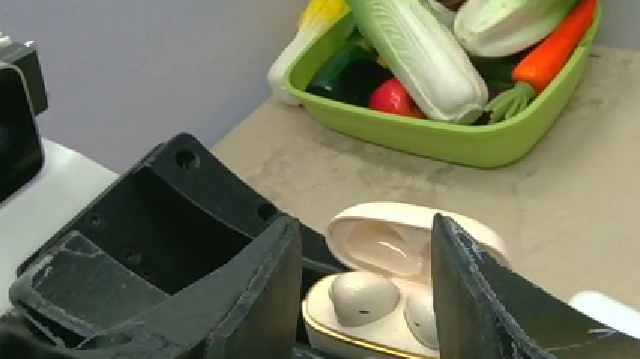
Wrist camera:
distance left right from fingers to the white charging case near (x=382, y=238) in cm? Use a full sentence. Measured sideways from the fingers, the position of the white charging case near (x=382, y=238) is 0.5 cm to the right.
Fingertips: closer than 0.8 cm to the earbud near (x=365, y=298)? (Y/N) N.
